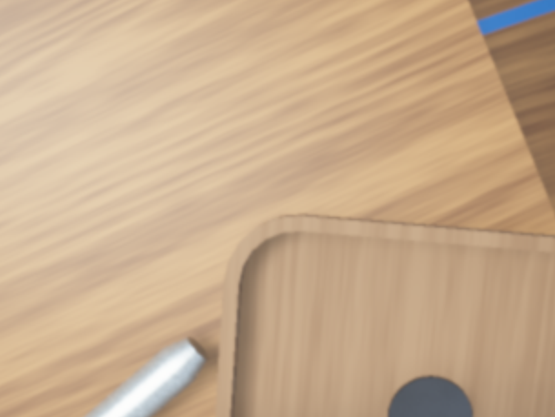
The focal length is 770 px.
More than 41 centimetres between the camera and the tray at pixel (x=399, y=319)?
no
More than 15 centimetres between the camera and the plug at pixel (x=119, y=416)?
yes
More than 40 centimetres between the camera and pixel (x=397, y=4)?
no
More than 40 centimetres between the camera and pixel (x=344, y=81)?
no
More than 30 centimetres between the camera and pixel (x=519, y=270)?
no
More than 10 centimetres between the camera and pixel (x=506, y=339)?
yes
